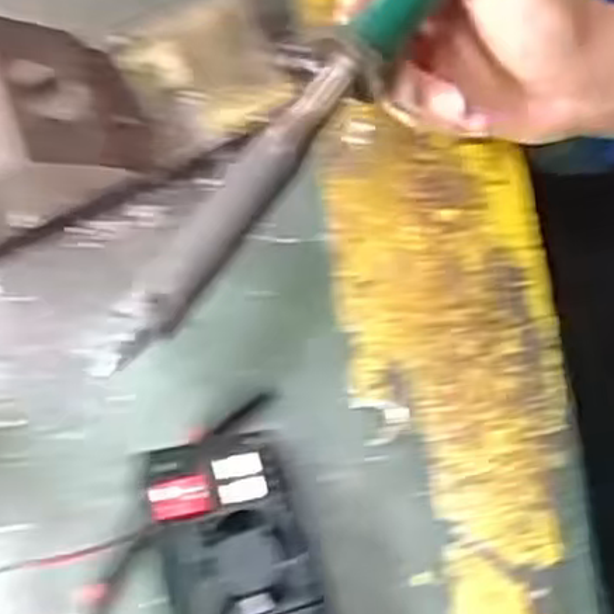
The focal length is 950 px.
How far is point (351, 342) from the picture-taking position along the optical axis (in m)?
0.409

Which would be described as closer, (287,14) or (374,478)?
(374,478)

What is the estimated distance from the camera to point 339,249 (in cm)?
42.6

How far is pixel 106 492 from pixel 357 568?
0.349 ft

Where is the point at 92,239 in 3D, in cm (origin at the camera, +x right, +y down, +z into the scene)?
(-9.5, -3.0, 43.5)

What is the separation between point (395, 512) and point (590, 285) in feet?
0.778

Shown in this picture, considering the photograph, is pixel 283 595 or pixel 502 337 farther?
pixel 502 337

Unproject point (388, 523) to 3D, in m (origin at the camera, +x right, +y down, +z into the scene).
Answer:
(0.033, 0.086, 0.377)

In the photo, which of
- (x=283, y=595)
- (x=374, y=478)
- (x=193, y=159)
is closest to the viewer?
(x=283, y=595)

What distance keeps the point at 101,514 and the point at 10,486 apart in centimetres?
4.0

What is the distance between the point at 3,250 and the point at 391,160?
17.6 cm

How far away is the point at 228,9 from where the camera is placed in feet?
1.505

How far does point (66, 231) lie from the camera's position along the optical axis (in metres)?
0.434

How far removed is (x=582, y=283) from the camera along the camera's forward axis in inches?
21.67

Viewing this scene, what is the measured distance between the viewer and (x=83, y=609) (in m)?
0.368

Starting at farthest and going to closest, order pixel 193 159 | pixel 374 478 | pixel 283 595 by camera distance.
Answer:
pixel 193 159
pixel 374 478
pixel 283 595

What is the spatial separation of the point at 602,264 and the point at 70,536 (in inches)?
13.12

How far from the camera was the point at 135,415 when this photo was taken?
0.404 metres

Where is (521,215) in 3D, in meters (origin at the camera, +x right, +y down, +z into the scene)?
(0.097, -0.041, 0.422)

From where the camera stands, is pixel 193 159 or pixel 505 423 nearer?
pixel 505 423

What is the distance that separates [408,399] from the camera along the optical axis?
397mm

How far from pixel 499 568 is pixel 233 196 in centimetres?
17.8

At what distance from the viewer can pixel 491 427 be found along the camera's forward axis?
0.388 m
